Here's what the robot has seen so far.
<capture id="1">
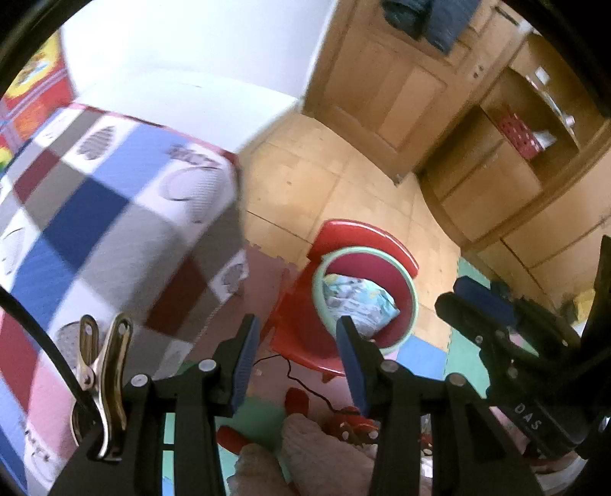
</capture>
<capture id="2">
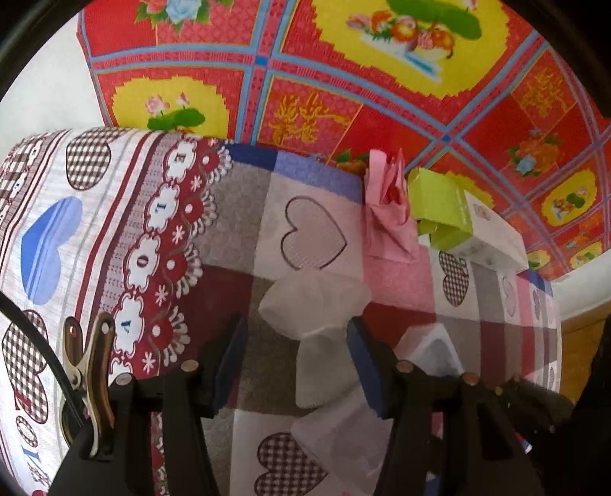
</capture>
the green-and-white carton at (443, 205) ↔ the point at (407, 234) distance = 4.9 cm.
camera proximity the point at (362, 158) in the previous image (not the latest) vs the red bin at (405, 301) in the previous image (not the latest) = The red bin at (405, 301) in the previous image (not the latest).
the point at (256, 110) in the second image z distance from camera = 14.6 cm.
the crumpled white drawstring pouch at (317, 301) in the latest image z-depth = 13.0 cm.
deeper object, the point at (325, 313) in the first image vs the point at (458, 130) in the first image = The point at (458, 130) in the first image.
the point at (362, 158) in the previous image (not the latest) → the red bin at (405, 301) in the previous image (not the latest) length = 117.1 cm.
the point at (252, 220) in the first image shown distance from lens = 102.1 cm.
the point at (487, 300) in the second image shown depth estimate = 19.6 cm.
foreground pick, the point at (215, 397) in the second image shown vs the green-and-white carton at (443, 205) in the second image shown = The point at (215, 397) in the second image shown.
